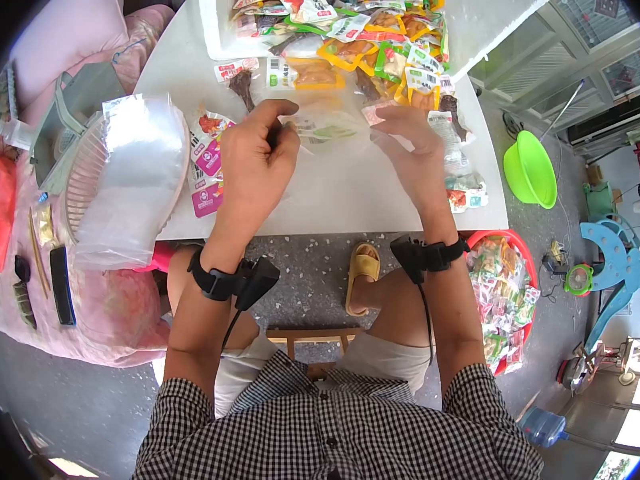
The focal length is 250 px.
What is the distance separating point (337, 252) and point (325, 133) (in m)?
0.589

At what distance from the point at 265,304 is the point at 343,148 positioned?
58.2 cm

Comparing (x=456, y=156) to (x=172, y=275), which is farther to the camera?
(x=456, y=156)

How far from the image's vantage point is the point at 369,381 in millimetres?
375

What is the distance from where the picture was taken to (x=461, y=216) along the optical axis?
42.0cm

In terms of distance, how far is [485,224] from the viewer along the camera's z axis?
0.430 m

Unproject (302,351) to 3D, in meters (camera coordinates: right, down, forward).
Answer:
(-0.065, 0.384, 0.781)

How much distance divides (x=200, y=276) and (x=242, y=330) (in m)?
0.186

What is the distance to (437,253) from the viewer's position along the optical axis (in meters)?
0.281

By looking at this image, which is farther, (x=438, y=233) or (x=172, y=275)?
(x=172, y=275)

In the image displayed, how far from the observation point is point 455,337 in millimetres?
275

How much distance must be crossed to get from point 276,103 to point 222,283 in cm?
18.7

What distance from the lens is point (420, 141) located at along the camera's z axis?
0.240 meters

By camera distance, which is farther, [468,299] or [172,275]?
[172,275]

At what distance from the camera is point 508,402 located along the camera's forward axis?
930 millimetres

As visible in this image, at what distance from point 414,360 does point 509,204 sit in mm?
1217

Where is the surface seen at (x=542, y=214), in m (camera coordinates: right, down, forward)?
(1.459, -0.170, 1.111)

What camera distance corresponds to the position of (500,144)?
105.2 centimetres

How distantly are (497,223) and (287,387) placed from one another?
53.5 centimetres

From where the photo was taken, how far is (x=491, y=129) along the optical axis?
104.4cm

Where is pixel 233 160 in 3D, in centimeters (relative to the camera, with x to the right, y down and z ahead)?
(-7.3, -6.6, 18.9)

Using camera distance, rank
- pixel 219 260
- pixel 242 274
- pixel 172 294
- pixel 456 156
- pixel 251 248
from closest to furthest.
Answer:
1. pixel 219 260
2. pixel 242 274
3. pixel 172 294
4. pixel 456 156
5. pixel 251 248

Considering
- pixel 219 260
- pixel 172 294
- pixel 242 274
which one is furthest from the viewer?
pixel 172 294
